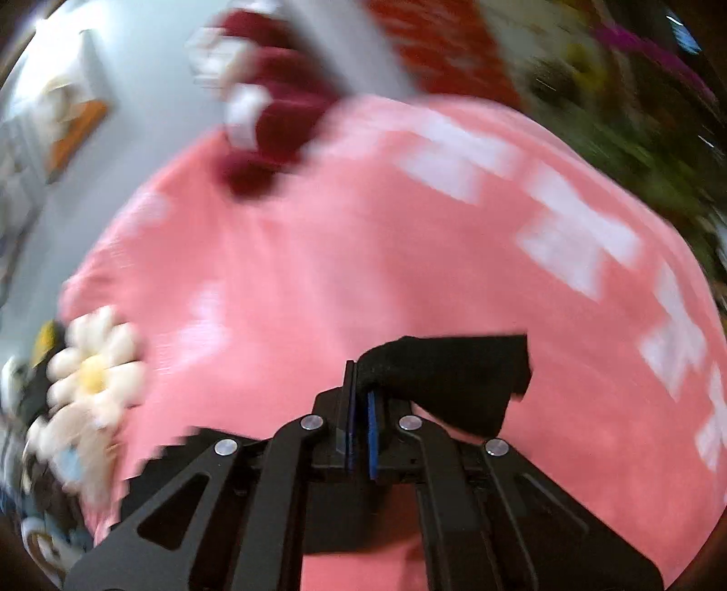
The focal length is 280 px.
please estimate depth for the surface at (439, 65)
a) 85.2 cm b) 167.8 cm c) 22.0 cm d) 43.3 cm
d

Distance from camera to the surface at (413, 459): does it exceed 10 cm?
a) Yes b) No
b

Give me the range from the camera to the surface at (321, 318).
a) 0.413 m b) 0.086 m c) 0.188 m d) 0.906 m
a

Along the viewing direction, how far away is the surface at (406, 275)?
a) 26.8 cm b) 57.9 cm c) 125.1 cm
a

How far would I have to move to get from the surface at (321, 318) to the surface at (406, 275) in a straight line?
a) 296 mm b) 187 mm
b

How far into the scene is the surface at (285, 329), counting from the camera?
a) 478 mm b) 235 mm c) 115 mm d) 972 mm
a

